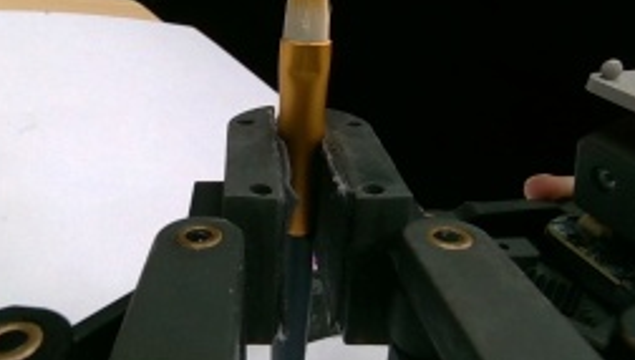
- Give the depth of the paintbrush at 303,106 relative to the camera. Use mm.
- Roughly 100 mm.
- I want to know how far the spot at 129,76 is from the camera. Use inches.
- Roughly 16.7 in.
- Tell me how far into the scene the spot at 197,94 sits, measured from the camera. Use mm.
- Roughly 467 mm.
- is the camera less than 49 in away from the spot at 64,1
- Yep.
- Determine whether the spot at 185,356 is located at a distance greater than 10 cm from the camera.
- Nope.
